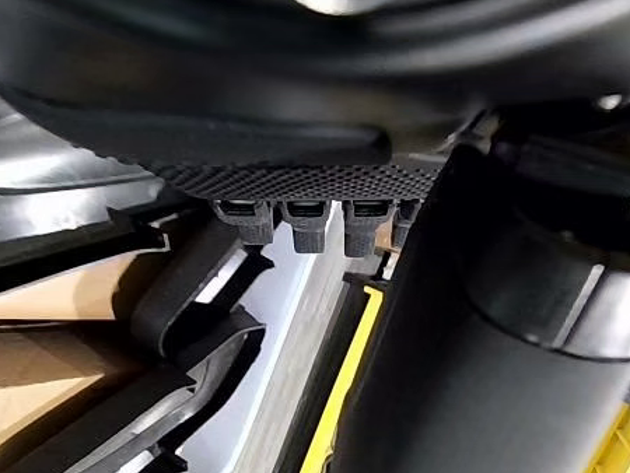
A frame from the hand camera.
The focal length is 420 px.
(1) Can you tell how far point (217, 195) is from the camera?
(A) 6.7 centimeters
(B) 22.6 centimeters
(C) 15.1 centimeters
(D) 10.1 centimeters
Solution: D
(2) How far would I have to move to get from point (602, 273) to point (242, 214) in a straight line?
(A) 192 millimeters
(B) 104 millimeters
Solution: B
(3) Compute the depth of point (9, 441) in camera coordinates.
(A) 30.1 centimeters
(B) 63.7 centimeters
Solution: A
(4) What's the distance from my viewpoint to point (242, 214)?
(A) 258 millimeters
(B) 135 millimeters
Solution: B
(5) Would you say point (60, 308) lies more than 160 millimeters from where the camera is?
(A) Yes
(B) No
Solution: A
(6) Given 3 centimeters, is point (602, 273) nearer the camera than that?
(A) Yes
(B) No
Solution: B
